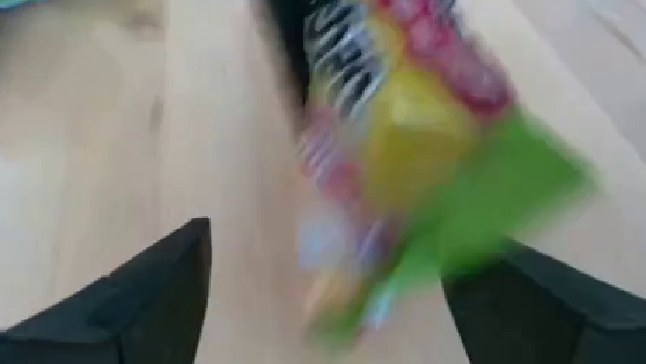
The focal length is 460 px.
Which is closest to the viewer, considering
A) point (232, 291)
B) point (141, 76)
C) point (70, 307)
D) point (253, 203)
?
point (70, 307)

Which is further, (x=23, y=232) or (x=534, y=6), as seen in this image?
(x=534, y=6)

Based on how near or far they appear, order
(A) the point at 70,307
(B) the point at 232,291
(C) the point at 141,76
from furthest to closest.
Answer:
1. (C) the point at 141,76
2. (B) the point at 232,291
3. (A) the point at 70,307

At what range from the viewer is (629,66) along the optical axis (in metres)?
0.281

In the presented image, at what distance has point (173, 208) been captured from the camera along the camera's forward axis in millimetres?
197

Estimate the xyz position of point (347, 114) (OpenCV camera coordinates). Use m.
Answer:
(0.005, -0.014, 0.098)

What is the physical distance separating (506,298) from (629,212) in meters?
0.169

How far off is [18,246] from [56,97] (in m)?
0.092

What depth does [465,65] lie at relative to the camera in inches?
3.47

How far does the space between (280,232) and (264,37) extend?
139 mm

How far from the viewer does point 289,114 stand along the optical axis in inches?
9.37

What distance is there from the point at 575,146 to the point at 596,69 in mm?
69

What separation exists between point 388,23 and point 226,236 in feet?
0.399

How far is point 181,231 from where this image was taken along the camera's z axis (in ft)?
0.315

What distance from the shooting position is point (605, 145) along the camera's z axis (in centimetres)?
24.0

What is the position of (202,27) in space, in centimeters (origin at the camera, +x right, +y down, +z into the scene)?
(-7.6, -9.7, 28.1)

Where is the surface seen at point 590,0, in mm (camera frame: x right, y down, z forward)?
(180, -123, 324)

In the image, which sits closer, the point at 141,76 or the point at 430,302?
the point at 430,302

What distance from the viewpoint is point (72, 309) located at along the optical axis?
6.3cm

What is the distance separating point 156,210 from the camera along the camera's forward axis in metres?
0.196

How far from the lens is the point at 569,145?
0.239m

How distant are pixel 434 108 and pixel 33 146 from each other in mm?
208

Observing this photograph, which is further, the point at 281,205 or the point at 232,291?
the point at 281,205
